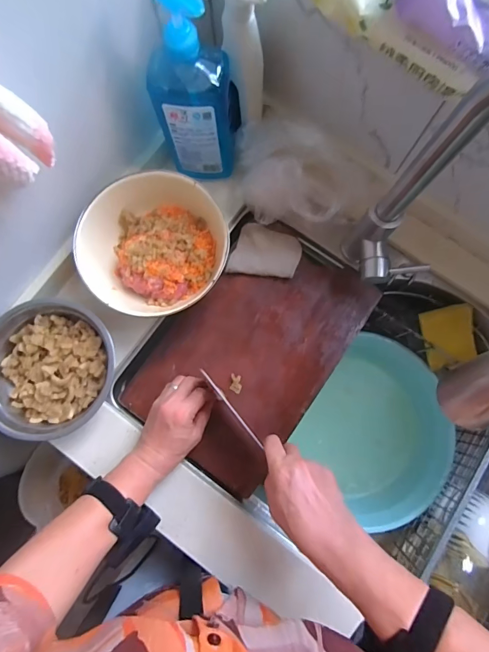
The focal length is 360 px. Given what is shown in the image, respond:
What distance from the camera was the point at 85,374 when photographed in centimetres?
50.8

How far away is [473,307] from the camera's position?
0.548m

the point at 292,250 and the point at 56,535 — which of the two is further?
the point at 292,250

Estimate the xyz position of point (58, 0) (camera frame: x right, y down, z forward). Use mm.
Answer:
(-170, -299, 324)

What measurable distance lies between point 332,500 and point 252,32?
0.529 metres

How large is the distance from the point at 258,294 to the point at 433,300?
295mm

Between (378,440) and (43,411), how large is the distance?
0.574 meters

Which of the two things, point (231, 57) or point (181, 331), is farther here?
point (181, 331)

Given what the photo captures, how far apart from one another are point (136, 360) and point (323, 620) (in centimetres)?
41.8

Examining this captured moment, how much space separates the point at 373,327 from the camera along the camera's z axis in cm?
61.7

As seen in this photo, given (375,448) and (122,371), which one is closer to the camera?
(122,371)

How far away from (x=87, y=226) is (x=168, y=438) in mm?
301

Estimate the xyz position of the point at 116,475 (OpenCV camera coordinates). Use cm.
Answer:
(-15.1, 17.8, 43.7)

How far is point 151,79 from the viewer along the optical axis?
0.415 meters

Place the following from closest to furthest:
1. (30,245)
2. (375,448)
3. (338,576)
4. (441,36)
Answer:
(441,36) → (338,576) → (30,245) → (375,448)

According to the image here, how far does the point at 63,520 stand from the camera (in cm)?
38.3

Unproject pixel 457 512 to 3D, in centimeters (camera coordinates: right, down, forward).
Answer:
(31.8, 27.7, 53.6)

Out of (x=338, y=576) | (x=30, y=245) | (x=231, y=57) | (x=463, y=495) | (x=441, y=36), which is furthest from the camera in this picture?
(x=463, y=495)

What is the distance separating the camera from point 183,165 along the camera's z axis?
1.758ft

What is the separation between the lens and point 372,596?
1.056 ft

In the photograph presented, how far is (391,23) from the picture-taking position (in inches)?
11.95

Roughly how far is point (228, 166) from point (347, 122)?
18.3 cm

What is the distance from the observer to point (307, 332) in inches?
21.82
